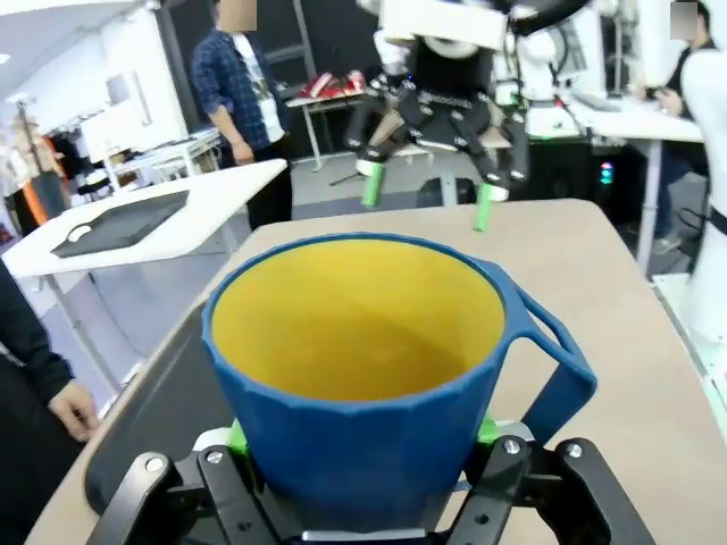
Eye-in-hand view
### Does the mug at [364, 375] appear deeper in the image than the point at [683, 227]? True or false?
false

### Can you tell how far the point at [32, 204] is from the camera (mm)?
3307 mm

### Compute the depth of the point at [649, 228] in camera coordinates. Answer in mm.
1511 mm

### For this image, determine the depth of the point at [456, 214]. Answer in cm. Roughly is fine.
64 cm

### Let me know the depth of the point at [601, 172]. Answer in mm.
2094 mm

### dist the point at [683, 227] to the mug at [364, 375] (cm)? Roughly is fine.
277 cm

